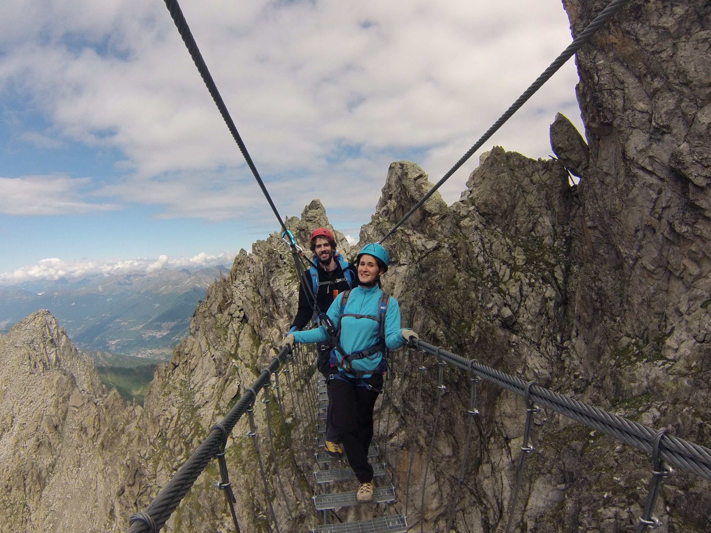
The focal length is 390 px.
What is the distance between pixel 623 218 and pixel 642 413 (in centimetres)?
411

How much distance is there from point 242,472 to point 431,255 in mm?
10809

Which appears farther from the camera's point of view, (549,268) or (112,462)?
(112,462)

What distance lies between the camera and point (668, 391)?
6.96 meters

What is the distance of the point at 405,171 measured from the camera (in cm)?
1478

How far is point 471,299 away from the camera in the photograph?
35.0 ft

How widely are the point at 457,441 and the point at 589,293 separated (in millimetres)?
4879

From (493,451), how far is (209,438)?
8747mm

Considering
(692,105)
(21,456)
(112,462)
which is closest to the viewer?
(692,105)

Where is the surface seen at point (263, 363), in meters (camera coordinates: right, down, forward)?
(-4.23, 4.43, 17.99)

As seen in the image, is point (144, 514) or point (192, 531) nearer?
point (144, 514)

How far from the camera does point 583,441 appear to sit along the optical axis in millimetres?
7702

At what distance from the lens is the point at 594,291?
31.2 ft

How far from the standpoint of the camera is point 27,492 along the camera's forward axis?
149 ft

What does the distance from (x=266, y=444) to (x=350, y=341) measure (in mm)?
9384

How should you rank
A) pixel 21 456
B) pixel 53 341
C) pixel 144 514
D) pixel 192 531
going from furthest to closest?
pixel 53 341, pixel 21 456, pixel 192 531, pixel 144 514

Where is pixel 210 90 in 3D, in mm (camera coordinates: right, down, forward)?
(-1391, -1692, 3724)

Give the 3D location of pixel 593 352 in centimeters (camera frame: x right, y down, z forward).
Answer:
(562, 203, 938)

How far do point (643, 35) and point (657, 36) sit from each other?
0.81ft

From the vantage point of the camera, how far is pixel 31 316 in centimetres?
6933

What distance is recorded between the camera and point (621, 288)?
8.90 metres

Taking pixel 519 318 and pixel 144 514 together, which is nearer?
pixel 144 514

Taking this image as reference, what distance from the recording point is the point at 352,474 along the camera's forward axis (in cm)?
630
